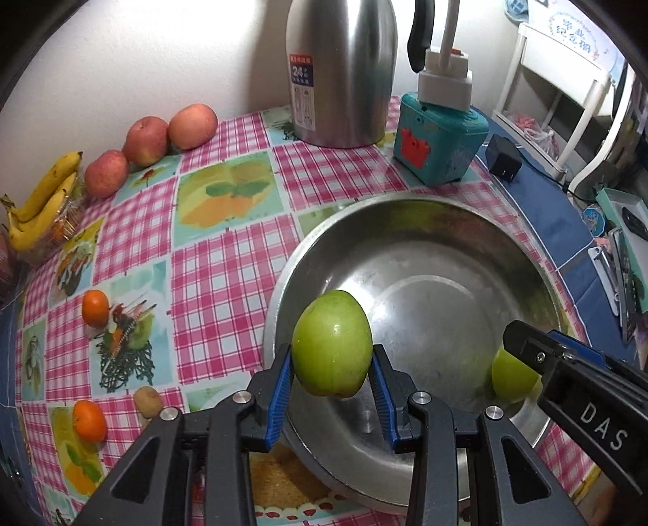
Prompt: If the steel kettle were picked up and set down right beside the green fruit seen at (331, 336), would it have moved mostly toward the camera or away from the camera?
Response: toward the camera

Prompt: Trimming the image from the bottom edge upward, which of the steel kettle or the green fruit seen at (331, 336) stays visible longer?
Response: the steel kettle

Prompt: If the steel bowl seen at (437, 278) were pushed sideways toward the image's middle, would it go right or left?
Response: left

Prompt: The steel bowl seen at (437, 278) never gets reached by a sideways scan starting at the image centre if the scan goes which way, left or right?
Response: left

